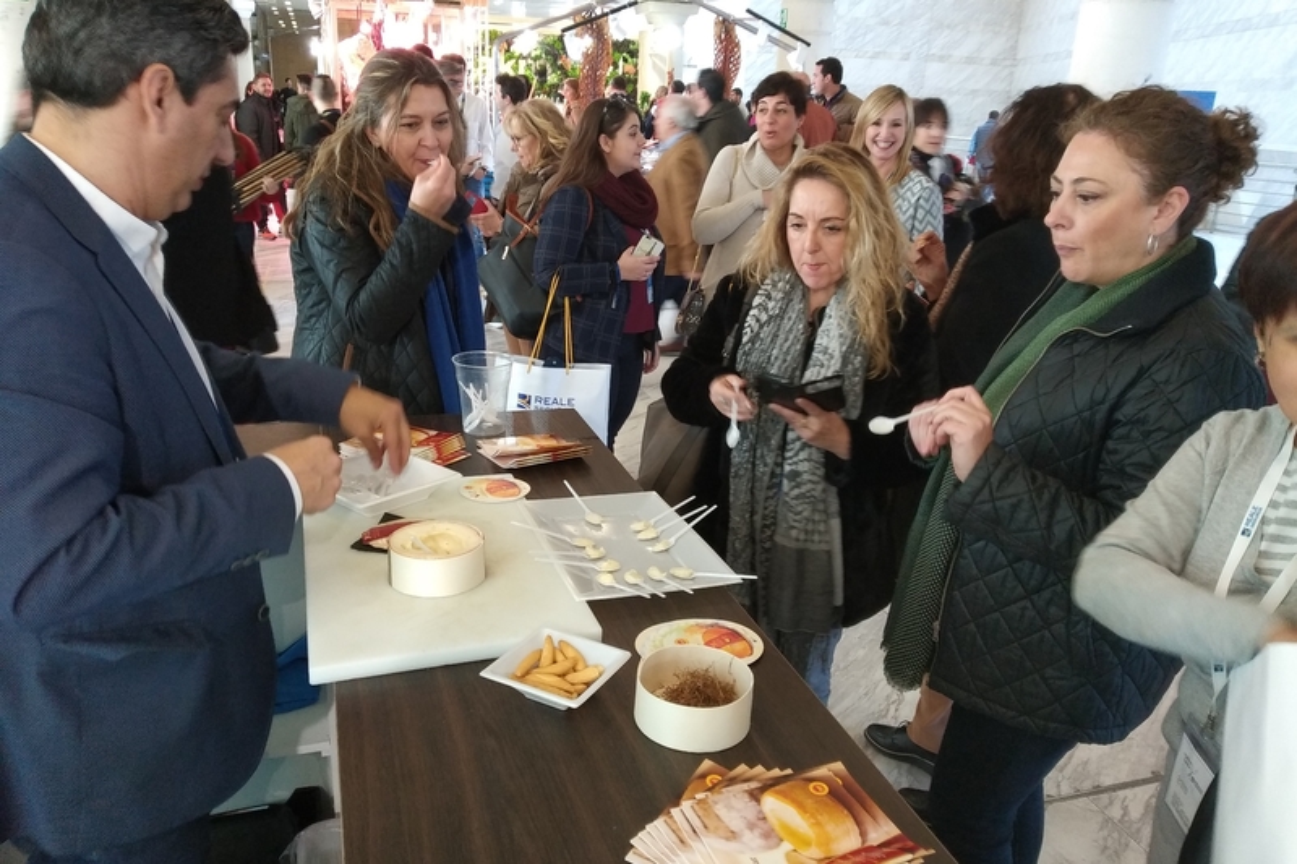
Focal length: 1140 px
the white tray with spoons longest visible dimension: 0.31 metres
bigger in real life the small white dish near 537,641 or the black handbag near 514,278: the black handbag
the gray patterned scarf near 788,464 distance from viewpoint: 2.04 metres
